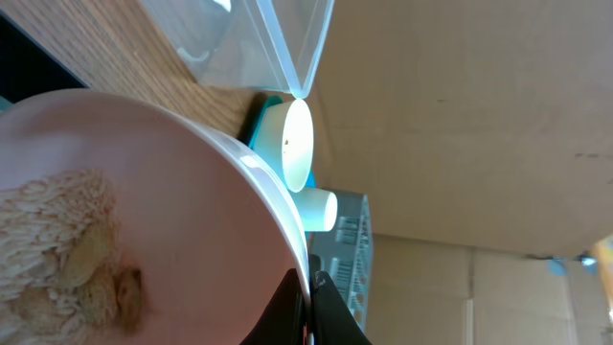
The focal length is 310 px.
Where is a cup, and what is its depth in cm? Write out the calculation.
Location: (316, 201)
Edge pixels: (310, 188), (327, 230)
Apparent size = sqrt((327 - 310)^2 + (230 - 188)^2) = 45 px
Physical size ≈ 6.8 cm
Distance from the camera = focal length * physical size / apparent size = 310 * 6.8 / 45 = 46.8 cm
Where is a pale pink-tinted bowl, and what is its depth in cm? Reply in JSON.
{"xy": [212, 236], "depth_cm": 11.9}
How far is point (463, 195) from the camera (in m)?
0.867
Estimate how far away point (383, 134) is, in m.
0.724
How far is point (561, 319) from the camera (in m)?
0.994
